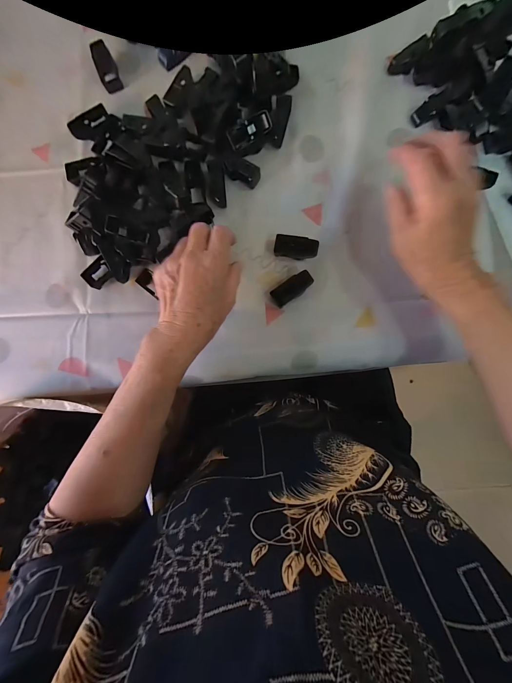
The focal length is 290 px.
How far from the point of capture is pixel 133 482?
272mm

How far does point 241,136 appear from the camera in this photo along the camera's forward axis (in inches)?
13.03

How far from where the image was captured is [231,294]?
0.303m

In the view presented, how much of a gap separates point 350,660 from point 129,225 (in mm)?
400

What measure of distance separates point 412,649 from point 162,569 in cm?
15.9

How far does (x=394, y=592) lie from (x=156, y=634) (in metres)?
0.145

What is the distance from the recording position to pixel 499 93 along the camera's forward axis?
318 mm

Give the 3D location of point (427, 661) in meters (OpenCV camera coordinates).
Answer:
(0.089, 0.165, 0.147)

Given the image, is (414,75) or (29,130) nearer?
(414,75)

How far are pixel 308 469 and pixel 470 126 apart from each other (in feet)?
1.357

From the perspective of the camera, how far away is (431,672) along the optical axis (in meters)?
0.143

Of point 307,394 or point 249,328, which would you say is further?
point 307,394

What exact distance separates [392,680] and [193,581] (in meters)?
0.118

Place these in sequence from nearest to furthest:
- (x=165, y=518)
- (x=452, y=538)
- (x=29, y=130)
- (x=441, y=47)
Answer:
(x=452, y=538) < (x=165, y=518) < (x=441, y=47) < (x=29, y=130)

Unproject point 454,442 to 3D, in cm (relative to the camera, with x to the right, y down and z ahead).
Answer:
(45.7, 23.1, 65.6)

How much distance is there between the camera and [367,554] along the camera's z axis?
20.2cm

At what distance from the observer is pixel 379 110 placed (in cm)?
32.7

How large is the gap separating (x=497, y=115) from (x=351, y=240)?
0.687 feet

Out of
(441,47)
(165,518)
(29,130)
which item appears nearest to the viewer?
(165,518)

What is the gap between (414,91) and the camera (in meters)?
0.332

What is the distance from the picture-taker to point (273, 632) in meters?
0.153

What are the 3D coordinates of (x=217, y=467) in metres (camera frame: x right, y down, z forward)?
(-0.040, 0.133, 0.301)
